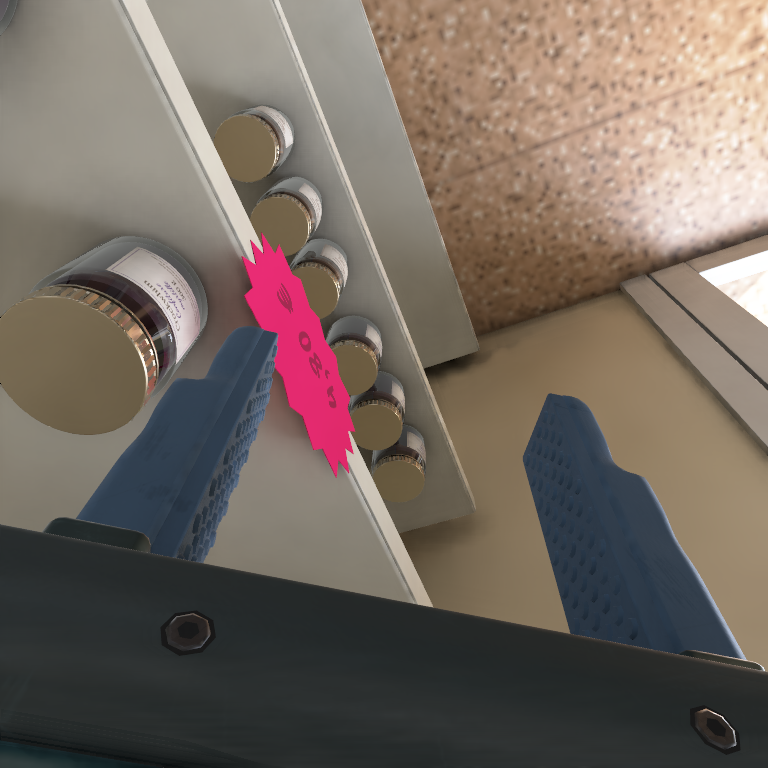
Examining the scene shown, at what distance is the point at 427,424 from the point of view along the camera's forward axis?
2.852 feet

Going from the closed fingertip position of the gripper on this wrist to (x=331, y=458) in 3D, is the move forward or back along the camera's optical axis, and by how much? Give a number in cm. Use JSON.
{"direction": "forward", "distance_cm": 21.1}

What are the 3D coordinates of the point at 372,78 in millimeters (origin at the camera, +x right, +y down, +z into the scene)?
(-21, -557, 1149)

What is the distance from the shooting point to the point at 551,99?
129.0 centimetres

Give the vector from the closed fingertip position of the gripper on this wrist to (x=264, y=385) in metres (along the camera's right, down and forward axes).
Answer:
(-0.031, -0.003, -0.019)

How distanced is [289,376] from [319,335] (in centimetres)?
8.6

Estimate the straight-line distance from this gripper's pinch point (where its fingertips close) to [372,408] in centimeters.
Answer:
60.7

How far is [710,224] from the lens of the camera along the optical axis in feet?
4.580

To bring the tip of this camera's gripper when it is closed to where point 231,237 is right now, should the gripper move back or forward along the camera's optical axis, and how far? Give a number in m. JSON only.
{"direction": "forward", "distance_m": 0.178}

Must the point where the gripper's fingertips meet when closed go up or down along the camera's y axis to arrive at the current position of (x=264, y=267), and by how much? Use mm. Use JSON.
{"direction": "up", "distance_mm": 69}

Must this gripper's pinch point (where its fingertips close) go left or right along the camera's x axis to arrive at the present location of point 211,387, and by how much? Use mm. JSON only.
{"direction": "left", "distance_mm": 37}

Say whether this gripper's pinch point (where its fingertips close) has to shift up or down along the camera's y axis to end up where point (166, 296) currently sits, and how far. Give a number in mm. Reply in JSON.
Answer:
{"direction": "up", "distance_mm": 44}

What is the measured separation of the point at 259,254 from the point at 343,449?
12.7 cm

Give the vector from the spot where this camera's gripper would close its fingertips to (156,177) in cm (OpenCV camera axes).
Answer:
(-11.9, -10.7, 16.4)

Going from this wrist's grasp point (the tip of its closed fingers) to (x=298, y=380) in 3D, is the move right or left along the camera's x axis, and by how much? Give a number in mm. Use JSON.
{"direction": "left", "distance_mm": 53}

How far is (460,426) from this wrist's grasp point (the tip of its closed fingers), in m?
1.080

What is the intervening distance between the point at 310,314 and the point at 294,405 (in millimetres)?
99

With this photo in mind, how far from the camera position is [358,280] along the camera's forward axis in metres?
0.776

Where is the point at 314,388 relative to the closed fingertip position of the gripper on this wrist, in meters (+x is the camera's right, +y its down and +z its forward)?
(-0.046, -0.001, 0.220)

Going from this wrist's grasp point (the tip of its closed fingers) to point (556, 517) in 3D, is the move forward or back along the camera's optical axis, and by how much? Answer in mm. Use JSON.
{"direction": "back", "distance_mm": 24}
